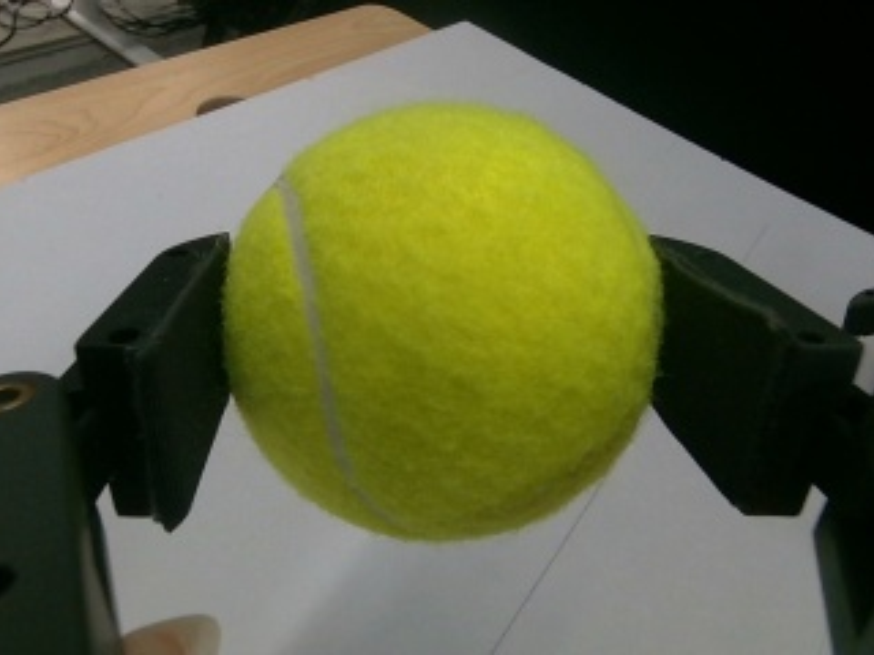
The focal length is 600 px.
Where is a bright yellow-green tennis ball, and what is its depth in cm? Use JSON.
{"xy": [441, 296], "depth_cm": 6.0}
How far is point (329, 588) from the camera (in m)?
0.20
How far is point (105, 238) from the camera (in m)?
0.28
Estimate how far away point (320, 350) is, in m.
0.06
